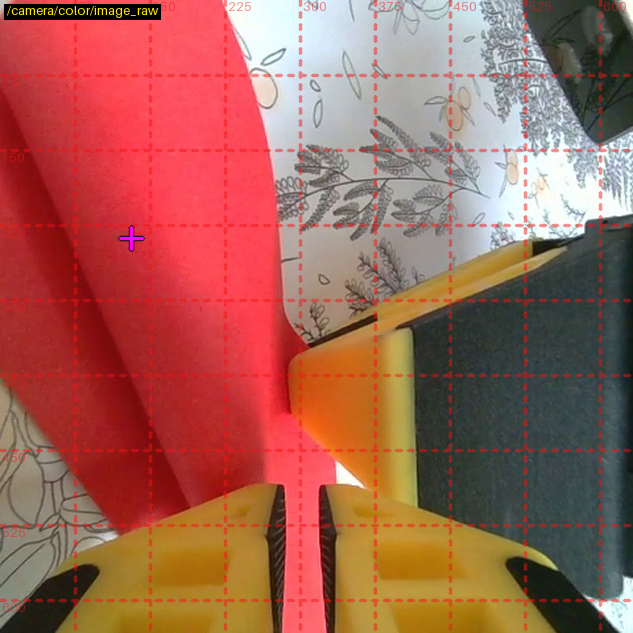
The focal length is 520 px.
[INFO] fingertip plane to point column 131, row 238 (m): 0.02
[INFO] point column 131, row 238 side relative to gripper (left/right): left
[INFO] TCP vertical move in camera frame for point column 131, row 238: up
